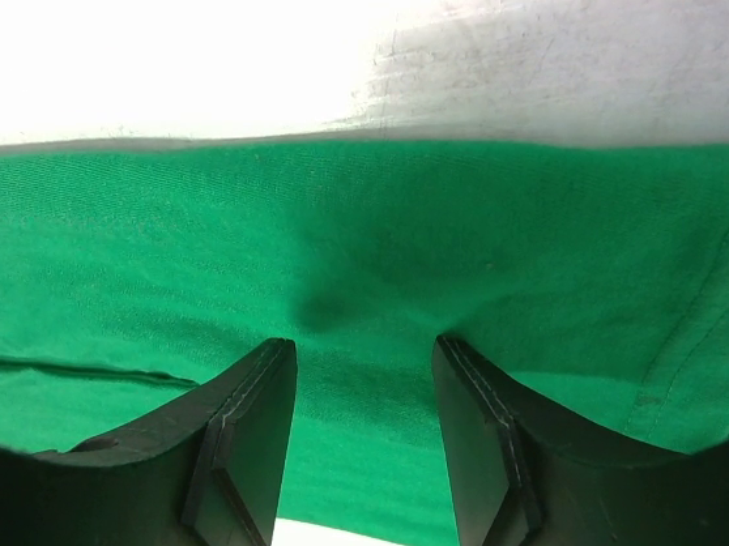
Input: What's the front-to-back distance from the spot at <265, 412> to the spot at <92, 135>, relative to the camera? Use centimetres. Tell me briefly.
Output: 2.1 cm behind.
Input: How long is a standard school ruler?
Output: A standard school ruler is about 30 centimetres long.
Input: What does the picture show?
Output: A close view of green fabric, possibly a garment, lying on a pale surface, with two dark gripper fingers in front of it.
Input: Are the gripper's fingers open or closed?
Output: Open.
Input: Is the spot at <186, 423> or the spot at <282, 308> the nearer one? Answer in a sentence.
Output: That's the spot at <186, 423>.
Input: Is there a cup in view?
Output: No, there isn't.
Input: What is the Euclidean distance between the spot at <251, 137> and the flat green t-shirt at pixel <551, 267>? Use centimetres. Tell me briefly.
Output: Estimated: 7.2 cm.
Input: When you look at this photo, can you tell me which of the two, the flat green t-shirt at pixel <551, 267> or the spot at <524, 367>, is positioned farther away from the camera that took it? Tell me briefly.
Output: Looks like the spot at <524, 367>.
